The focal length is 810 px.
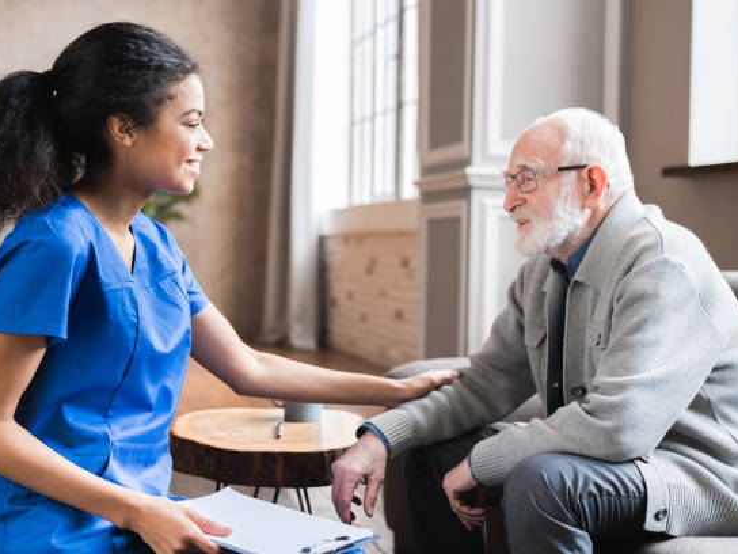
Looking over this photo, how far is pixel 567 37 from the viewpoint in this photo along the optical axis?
308 cm

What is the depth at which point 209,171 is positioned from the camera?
7130 mm

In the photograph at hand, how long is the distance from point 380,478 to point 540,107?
6.49ft

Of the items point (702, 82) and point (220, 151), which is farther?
point (220, 151)

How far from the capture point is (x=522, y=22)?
3.06 meters

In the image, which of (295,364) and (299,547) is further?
(295,364)

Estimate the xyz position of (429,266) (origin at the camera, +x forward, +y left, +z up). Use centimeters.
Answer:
(345, -26, 4)

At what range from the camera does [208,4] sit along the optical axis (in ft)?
23.1

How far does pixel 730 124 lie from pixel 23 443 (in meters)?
2.37

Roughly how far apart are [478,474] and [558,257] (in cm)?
48

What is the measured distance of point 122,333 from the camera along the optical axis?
1.05 meters

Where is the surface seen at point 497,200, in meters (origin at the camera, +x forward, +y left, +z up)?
(3.02, -0.48, 0.29)

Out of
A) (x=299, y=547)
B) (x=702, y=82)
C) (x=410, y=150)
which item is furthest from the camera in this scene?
(x=410, y=150)

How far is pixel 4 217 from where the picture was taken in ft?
3.45

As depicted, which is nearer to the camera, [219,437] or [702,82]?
[219,437]

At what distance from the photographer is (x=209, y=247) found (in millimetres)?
7227

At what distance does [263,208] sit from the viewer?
24.1 ft

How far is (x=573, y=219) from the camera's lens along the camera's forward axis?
1561mm

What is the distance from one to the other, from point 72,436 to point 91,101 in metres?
0.43

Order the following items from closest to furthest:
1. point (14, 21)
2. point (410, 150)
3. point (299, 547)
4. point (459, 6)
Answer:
1. point (299, 547)
2. point (459, 6)
3. point (410, 150)
4. point (14, 21)

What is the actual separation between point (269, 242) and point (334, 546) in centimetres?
611

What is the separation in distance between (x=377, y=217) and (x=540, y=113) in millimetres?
2424

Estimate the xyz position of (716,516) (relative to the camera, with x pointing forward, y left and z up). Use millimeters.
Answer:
(1311, -561, -386)
